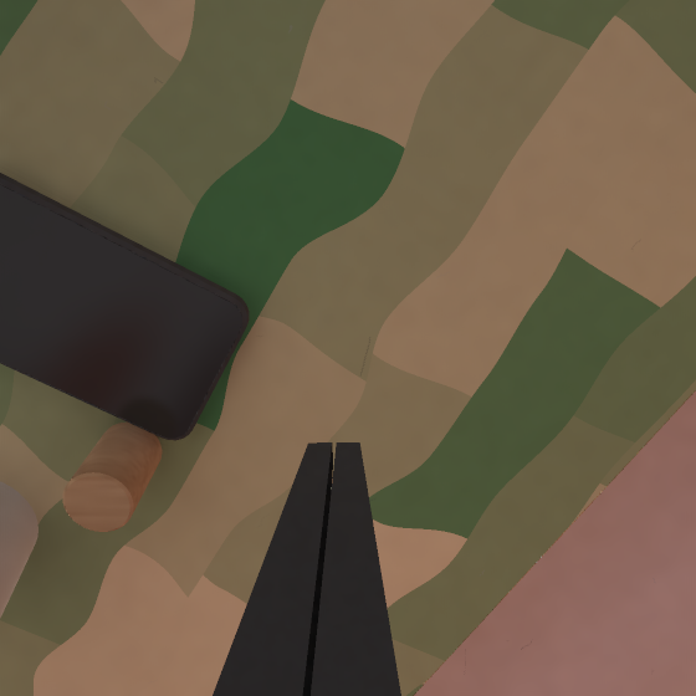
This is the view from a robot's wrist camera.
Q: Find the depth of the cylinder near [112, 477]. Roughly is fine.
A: 25 centimeters
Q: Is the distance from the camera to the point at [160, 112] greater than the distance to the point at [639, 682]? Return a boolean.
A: false
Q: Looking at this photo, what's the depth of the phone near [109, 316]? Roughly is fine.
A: 26 centimeters
